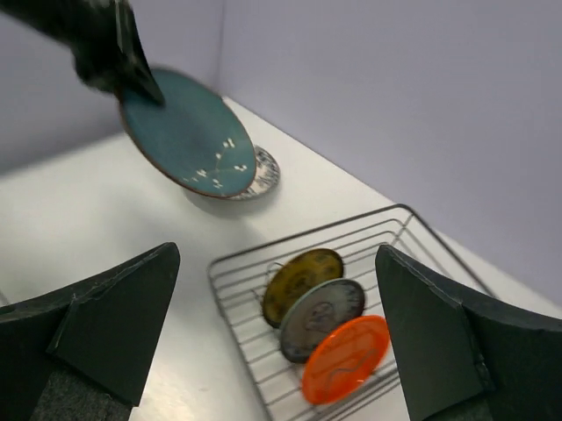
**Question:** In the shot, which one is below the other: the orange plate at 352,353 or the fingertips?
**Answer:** the orange plate at 352,353

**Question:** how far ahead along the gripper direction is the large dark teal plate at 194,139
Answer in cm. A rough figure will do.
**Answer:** 30 cm

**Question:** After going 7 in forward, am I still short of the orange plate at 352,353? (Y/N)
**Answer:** N

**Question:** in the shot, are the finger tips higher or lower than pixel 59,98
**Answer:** lower

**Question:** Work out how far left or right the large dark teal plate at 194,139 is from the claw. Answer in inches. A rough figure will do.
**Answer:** 5 in left

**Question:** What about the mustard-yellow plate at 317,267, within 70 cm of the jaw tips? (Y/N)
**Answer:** Y

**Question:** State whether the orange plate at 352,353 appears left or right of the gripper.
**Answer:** right

